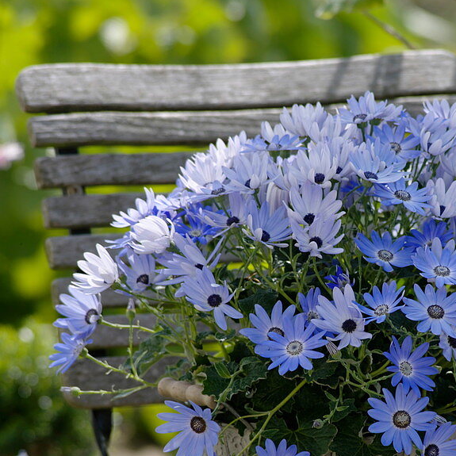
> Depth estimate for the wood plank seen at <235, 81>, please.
approximately 1.64 meters
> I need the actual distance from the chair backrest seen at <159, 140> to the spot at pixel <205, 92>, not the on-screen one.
approximately 0.07 meters
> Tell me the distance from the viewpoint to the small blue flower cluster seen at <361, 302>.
approximately 1.17 meters
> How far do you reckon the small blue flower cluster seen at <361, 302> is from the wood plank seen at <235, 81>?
approximately 0.54 meters
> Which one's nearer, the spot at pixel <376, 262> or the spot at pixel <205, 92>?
the spot at pixel <376, 262>
